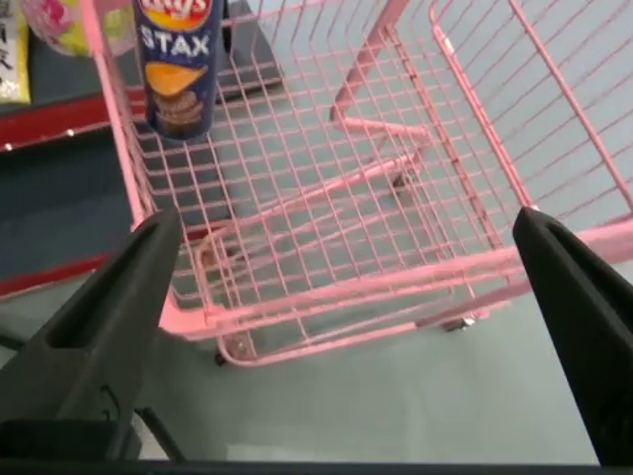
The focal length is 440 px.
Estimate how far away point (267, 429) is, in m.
0.93
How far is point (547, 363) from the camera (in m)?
1.02
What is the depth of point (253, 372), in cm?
95.1
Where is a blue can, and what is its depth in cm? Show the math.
Pixel: (178, 66)
Edge pixels: (143, 70), (216, 70)
Size in the image = 216 - 143 = 73 px
Physical size ≈ 5.9 cm
Distance from the camera = focal length · physical size / size in the image = 440 · 5.9 / 73 = 35.6 cm
